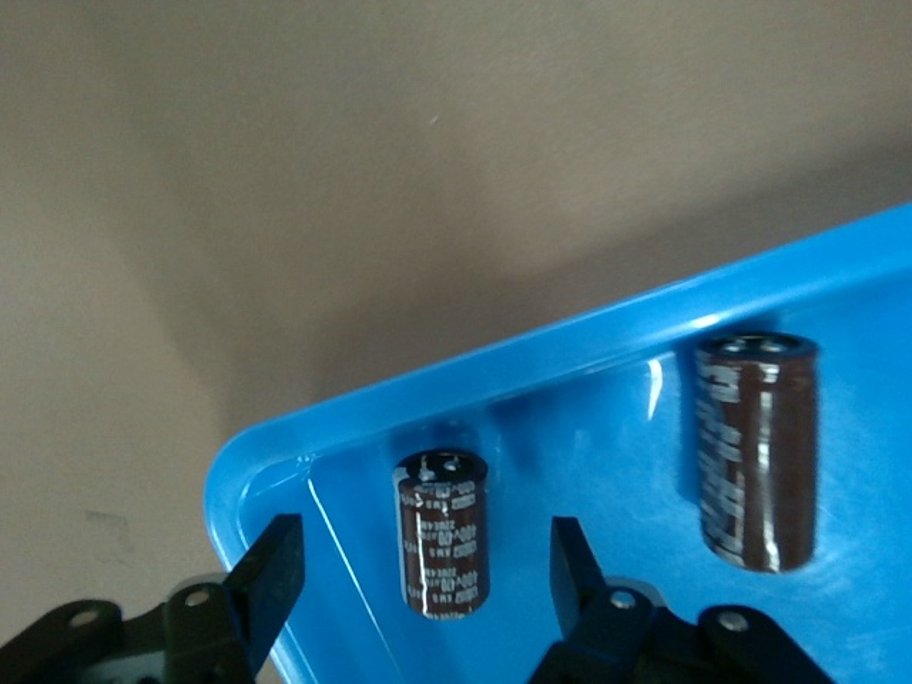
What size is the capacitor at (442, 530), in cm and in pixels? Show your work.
Actual size ≈ 5.3 cm
Edges: (440, 450), (445, 618)
Size in the image = sqrt((445 - 440)^2 + (618 - 450)^2) = 168 px
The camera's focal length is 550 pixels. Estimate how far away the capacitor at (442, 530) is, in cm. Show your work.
Distance from the camera = focal length * actual size / size in the image = 550 * 5.3 / 168 = 17.4 cm
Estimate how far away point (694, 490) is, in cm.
17.8
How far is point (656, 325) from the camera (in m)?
0.135
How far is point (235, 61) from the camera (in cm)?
17.1
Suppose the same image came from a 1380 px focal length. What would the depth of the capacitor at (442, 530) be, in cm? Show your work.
Distance from the camera = focal length * actual size / size in the image = 1380 * 5.3 / 168 = 43.5 cm
